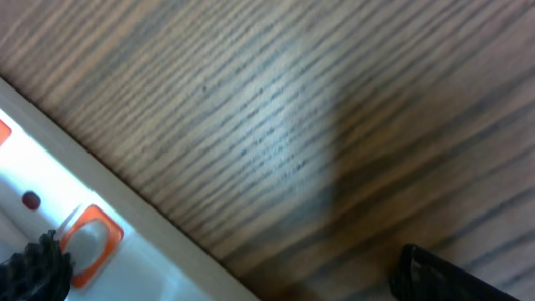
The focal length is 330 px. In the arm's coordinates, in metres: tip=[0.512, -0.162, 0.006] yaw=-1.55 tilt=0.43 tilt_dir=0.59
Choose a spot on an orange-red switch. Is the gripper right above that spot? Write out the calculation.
Orange-red switch: at (90, 242)
Going straight down, the gripper lands at: (249, 238)
Gap right in the image ≈ -0.045 m
Gap up in the image ≈ 0.002 m
Image right, in the arm's axes = (cos(yaw), sin(yaw)) = (cos(-1.55), sin(-1.55)) = (0.021, -1.000)
Image up, in the arm's axes = (-sin(yaw), cos(yaw)) = (1.000, 0.021)
Move = gap right · image right + gap up · image up = -0.045 · (0.021, -1.000) + 0.002 · (1.000, 0.021) = (0.001, 0.045) m
New position = tip + move = (0.512, -0.162) + (0.001, 0.045) = (0.513, -0.117) m
Length of the move = √(0.001² + 0.045²) = 0.045 m
Lined up (within 0.02 m)? 0.045 ≥ 0.02, so no
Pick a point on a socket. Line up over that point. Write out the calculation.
Socket: at (7, 213)
Going straight down, the gripper lands at: (249, 238)
Gap right in the image ≈ -0.076 m
Gap up in the image ≈ 0.009 m
Image right, in the arm's axes = (cos(yaw), sin(yaw)) = (cos(-1.55), sin(-1.55)) = (0.021, -1.000)
Image up, in the arm's axes = (-sin(yaw), cos(yaw)) = (1.000, 0.021)
Move = gap right · image right + gap up · image up = -0.076 · (0.021, -1.000) + 0.009 · (1.000, 0.021) = (0.007, 0.076) m
New position = tip + move = (0.512, -0.162) + (0.007, 0.076) = (0.519, -0.086) m
Length of the move = √(0.007² + 0.076²) = 0.076 m
Lined up already (within 0.02 m)? 0.076 ≥ 0.02, so no
